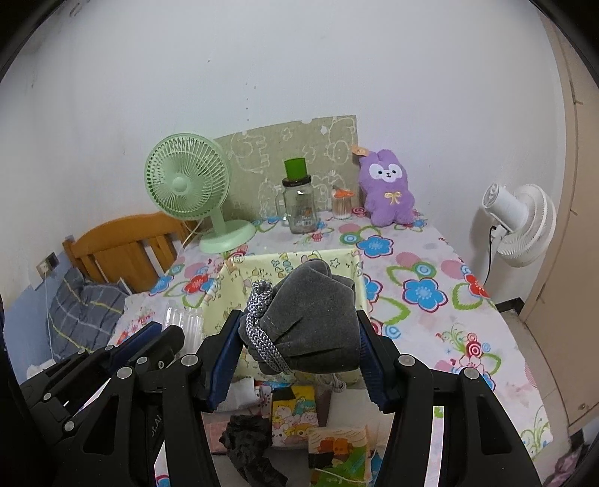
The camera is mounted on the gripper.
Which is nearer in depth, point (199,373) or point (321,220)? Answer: Point (199,373)
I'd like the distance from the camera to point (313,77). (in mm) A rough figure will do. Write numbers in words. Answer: Four hundred eighty-five millimetres
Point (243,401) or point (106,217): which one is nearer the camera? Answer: Point (243,401)
